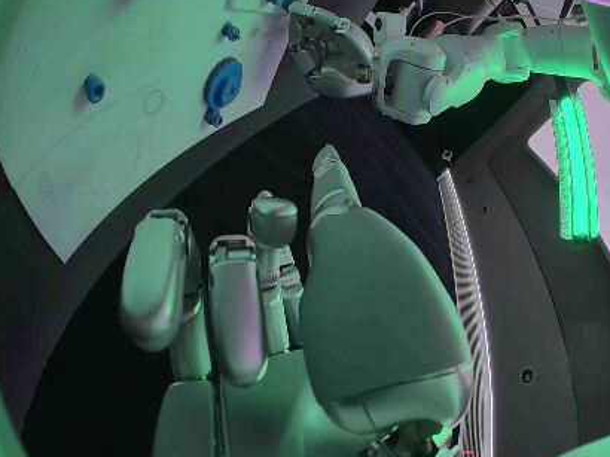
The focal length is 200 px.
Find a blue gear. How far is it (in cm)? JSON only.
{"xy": [223, 81], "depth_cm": 20.2}
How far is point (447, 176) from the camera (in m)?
2.45
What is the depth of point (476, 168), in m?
2.02
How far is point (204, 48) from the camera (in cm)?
15.5
